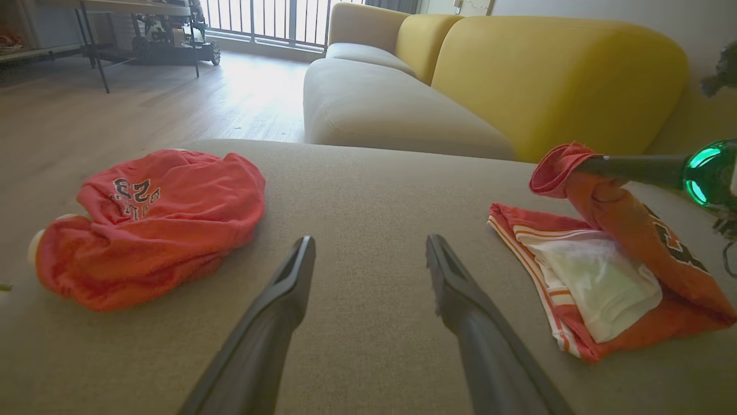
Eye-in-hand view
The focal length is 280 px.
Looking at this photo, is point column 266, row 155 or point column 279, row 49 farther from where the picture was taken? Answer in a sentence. I'd go with point column 279, row 49.
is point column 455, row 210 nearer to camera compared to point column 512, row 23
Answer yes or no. Yes.
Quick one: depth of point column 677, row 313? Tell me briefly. 24.6 cm.
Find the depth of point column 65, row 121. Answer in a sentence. I'd estimate 119.4 cm.
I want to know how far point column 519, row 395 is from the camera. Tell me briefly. 5.3 cm or so.
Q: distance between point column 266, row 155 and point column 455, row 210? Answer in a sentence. That's roughly 27.1 cm.
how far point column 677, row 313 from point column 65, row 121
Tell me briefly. 198.2 cm or so.
